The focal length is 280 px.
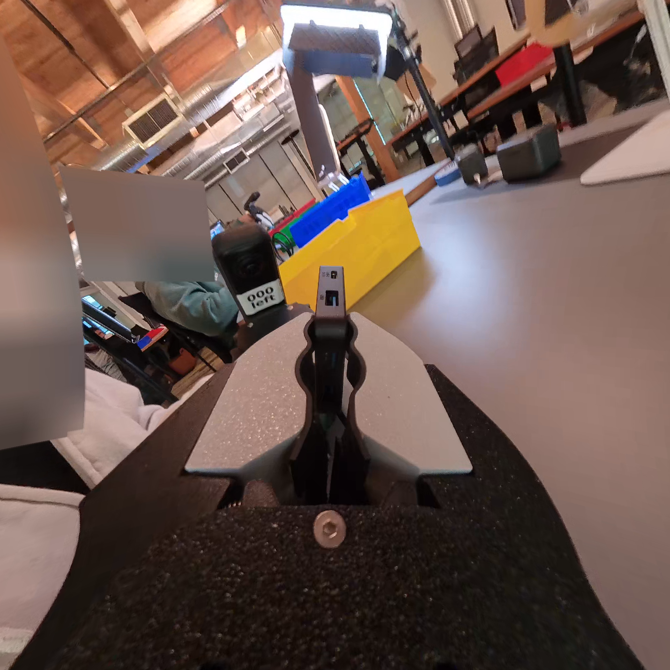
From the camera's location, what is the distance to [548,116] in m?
2.520

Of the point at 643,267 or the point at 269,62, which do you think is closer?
the point at 643,267

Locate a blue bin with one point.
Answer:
(329, 214)

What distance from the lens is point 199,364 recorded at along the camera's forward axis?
14.168 ft

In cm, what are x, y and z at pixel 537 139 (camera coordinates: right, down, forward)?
(29.7, -28.7, 41.3)

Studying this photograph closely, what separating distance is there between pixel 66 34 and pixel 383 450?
4.909 metres

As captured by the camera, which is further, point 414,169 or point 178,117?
point 414,169

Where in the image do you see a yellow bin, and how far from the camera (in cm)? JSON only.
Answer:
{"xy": [355, 246], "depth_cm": 44.9}

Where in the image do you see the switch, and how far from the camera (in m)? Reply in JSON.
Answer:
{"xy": [329, 293], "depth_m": 0.129}

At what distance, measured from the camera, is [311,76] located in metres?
0.966

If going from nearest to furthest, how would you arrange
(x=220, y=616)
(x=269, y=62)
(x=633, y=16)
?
1. (x=220, y=616)
2. (x=633, y=16)
3. (x=269, y=62)

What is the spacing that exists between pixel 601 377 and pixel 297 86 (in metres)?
1.407

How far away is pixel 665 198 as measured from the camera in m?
0.249

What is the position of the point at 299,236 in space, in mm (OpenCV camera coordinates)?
(-119, -335, 951)

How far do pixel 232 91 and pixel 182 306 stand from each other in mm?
4557

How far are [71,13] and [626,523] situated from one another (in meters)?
4.837

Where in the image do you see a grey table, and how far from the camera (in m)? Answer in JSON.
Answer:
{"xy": [526, 290], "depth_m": 0.266}

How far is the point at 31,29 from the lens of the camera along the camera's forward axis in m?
2.601

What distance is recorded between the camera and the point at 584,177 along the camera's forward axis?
348 mm

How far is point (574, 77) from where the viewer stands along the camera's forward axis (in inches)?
43.90

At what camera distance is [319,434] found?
0.463ft
